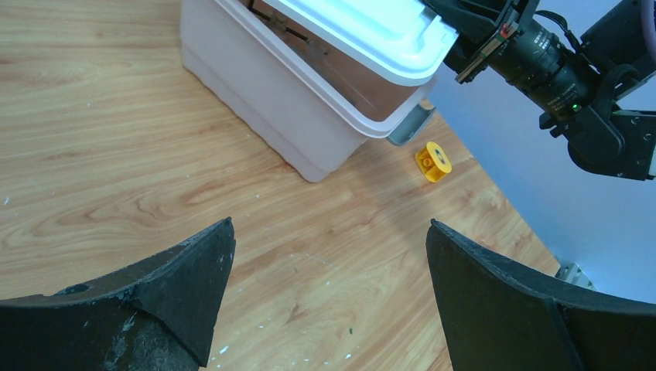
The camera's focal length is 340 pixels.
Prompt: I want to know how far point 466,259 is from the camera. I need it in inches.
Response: 4.1 in

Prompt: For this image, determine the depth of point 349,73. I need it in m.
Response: 0.515 m

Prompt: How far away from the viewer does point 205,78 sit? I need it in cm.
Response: 42.2 cm

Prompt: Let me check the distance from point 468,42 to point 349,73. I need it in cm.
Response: 22.0 cm

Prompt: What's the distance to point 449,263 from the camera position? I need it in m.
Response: 0.119 m

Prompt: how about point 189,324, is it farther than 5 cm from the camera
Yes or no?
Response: yes

